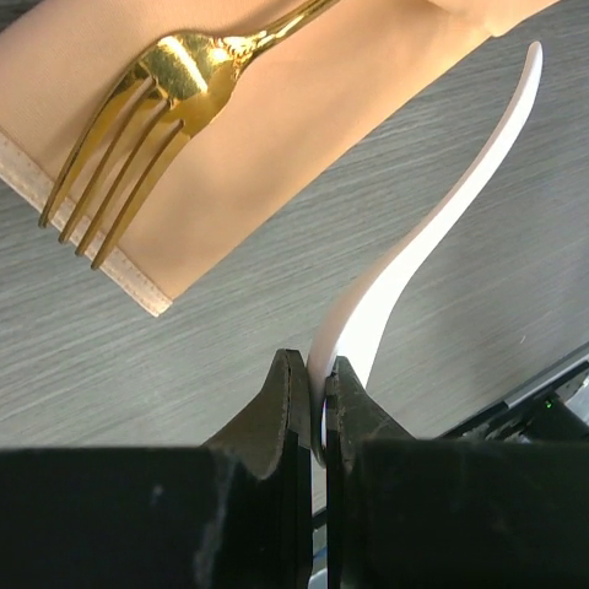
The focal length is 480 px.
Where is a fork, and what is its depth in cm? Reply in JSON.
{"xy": [176, 86], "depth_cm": 12.5}
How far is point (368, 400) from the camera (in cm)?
9.9
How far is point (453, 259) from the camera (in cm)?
28.4
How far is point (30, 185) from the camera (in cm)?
11.3
